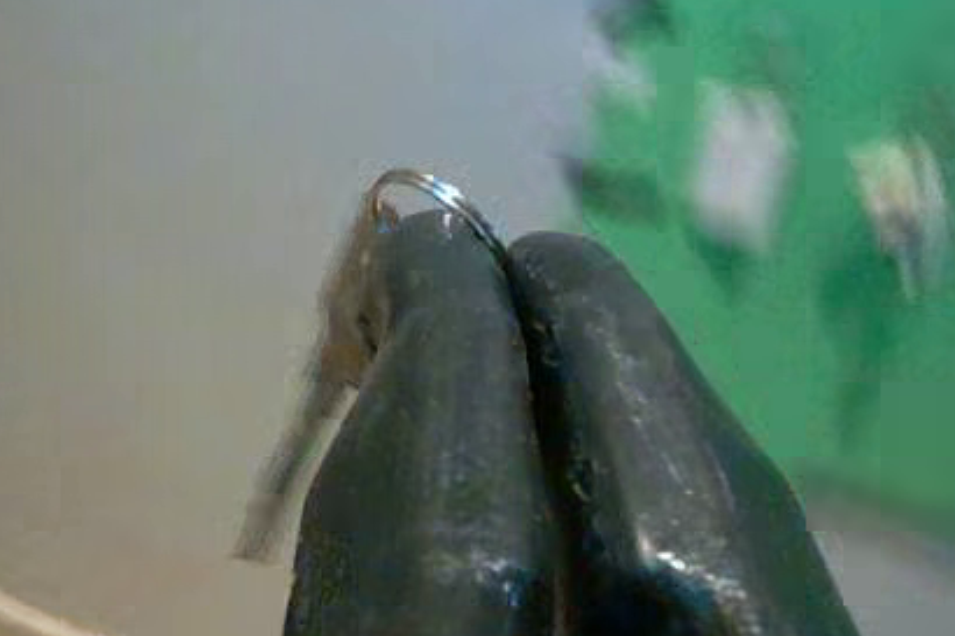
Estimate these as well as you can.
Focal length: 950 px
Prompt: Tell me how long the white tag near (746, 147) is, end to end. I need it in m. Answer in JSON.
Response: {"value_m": 0.102}

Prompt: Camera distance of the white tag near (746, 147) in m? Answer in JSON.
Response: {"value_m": 0.558}

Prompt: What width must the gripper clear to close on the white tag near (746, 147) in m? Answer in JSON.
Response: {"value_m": 0.054}

